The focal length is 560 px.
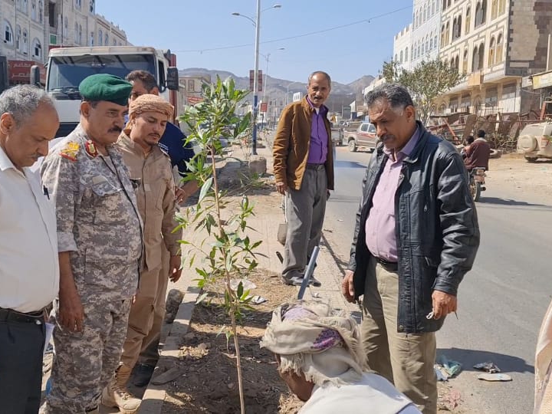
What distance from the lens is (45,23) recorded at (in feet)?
137

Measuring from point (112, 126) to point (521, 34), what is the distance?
137 ft

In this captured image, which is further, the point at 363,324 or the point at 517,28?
the point at 517,28

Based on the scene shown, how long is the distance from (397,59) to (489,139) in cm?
4592

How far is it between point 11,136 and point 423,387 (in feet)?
7.19

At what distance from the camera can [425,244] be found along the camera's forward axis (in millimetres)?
2764

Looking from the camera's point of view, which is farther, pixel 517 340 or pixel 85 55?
pixel 85 55

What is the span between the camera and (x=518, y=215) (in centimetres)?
1178

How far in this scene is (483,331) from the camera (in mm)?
5195

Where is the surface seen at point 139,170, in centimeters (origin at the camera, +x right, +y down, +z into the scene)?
(-83, -22, 336)

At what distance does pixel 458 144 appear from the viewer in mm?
28189

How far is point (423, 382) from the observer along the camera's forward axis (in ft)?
9.05

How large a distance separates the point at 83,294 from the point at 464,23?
5089cm

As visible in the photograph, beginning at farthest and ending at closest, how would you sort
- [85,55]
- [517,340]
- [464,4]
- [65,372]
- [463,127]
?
[464,4], [463,127], [85,55], [517,340], [65,372]

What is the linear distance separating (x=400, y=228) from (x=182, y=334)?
2308mm

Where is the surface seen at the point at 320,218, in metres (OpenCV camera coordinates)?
(0.47, 0.13, 5.95)

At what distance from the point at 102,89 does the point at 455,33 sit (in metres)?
52.7

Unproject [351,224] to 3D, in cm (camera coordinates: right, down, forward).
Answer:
(140, 32, 1052)

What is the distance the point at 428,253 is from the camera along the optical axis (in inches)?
109

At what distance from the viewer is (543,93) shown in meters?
35.2

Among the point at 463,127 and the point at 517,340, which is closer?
the point at 517,340

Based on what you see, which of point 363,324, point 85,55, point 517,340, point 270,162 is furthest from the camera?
point 270,162

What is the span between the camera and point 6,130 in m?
2.13
